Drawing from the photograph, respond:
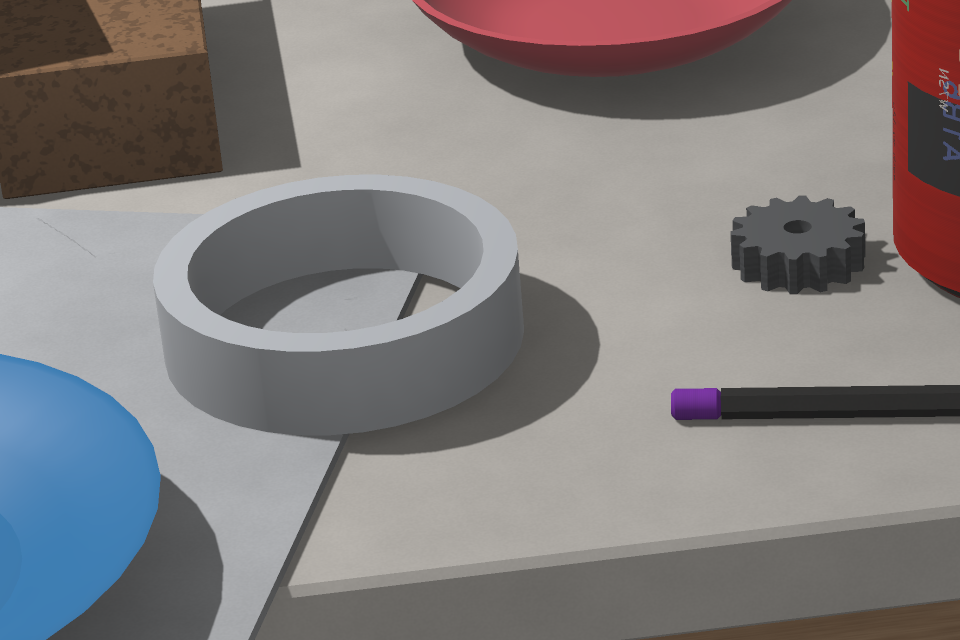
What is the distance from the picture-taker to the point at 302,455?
71.8 centimetres

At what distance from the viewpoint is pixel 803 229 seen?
78.8 centimetres

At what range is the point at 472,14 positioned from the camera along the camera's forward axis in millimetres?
927

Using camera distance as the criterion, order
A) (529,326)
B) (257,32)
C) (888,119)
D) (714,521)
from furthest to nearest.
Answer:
(257,32) → (888,119) → (529,326) → (714,521)

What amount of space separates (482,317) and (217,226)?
8.5 centimetres

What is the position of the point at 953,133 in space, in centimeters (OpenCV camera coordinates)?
(11.8, -4.7, 73.6)

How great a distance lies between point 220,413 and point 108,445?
0.05 m

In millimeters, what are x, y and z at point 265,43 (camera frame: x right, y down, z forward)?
(-68, -88, 939)

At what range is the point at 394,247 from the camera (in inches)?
31.19

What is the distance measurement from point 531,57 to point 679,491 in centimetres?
21.2

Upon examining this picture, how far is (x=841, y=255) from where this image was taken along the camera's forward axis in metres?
0.77

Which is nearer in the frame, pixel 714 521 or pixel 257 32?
pixel 714 521

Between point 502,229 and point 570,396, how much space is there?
0.167 ft

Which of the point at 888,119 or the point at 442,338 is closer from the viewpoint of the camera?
the point at 442,338

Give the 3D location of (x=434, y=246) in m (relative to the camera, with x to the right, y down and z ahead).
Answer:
(-0.012, -0.020, 0.785)

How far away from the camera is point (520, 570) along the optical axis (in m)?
0.68

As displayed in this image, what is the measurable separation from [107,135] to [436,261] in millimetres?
121

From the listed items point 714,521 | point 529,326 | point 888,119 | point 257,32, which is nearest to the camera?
point 714,521

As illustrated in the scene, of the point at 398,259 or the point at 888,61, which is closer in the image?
the point at 398,259

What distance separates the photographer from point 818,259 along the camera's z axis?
76.9 centimetres

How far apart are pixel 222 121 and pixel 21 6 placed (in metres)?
0.07

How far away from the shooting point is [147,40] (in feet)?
2.79

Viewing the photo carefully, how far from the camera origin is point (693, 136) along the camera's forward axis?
85.9cm
